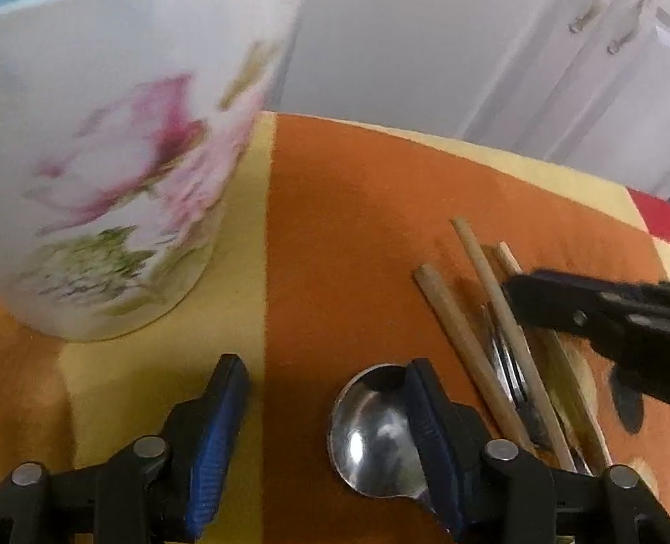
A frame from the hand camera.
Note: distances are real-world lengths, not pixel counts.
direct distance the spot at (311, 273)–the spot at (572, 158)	0.627 metres
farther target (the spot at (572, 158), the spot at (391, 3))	the spot at (572, 158)
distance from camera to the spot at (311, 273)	0.151 metres
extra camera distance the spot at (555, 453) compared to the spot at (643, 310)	0.031 metres
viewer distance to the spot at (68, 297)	0.085 metres
